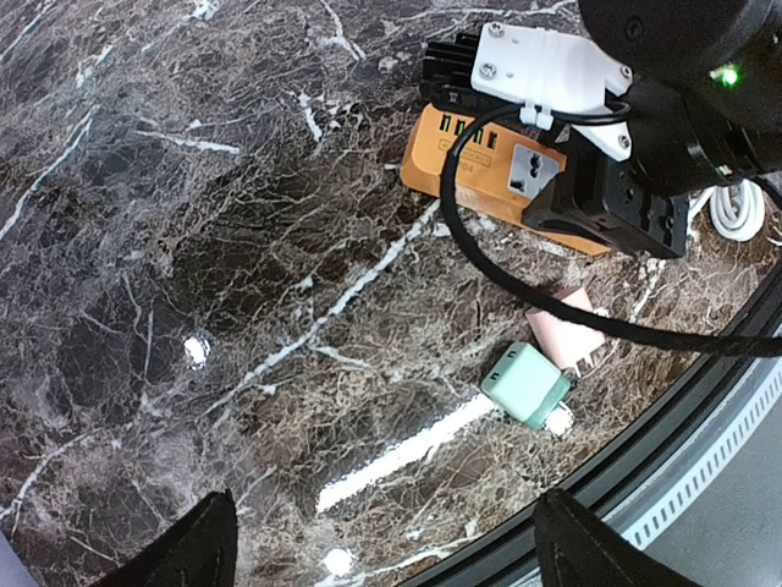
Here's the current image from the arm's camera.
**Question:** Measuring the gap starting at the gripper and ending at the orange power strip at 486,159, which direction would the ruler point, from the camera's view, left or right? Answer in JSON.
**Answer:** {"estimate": "right"}

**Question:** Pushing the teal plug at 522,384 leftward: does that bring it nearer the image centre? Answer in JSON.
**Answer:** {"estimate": "yes"}

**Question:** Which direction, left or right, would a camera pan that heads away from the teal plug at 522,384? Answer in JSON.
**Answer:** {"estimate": "left"}

